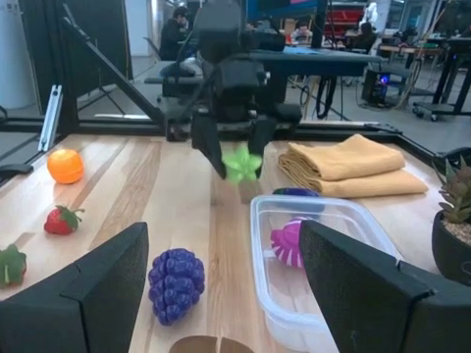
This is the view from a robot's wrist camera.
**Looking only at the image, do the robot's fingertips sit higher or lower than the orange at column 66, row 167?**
lower

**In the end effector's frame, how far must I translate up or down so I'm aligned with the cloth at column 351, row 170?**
down 10.3 cm

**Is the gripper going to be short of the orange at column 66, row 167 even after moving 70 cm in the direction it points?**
no

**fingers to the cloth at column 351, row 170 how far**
around 44.3 cm

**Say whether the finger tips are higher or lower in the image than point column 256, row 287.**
higher

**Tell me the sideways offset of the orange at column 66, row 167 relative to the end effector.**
left 20.6 cm

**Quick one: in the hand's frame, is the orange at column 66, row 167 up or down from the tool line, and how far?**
down 9.8 cm

